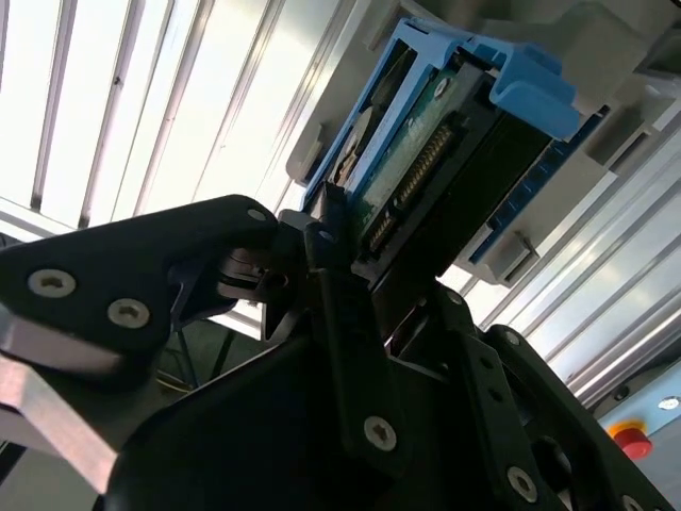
What's the camera depth reading for the surface at (385, 76) in centimeters?
~18.4 cm
How far off is the surface at (256, 324) from whoever took this picture in centimeters?
~40.6 cm
Please tell me the depth of the surface at (514, 364) as seen from the camera. Use centimeters.
~11.0 cm
